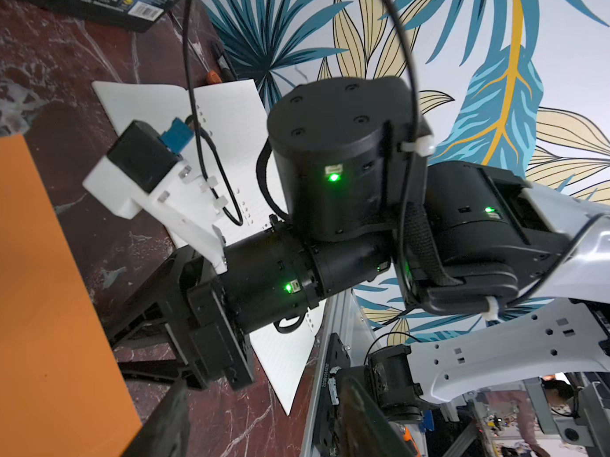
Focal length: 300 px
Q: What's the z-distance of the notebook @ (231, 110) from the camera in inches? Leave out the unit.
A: 18.3
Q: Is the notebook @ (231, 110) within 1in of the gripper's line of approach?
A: No
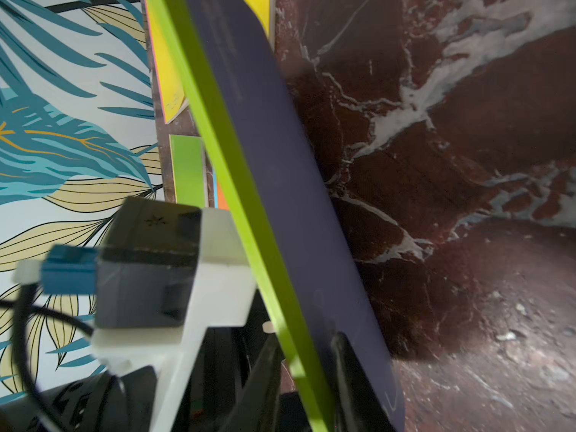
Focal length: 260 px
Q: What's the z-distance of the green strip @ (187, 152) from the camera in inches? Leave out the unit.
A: 15.6
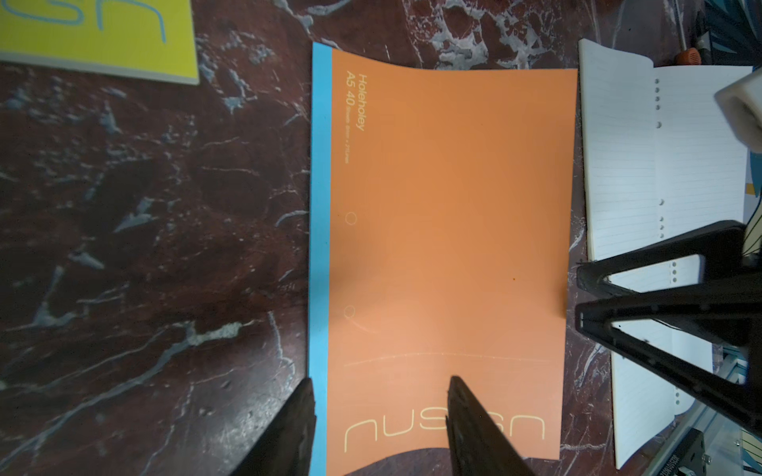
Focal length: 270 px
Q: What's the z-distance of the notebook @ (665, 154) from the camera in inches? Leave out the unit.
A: 12.8
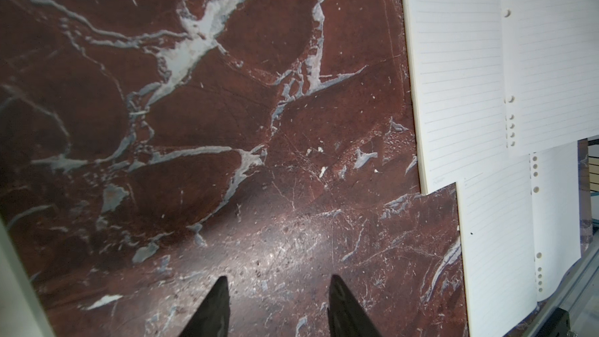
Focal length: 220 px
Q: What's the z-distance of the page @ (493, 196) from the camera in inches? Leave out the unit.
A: 10.0
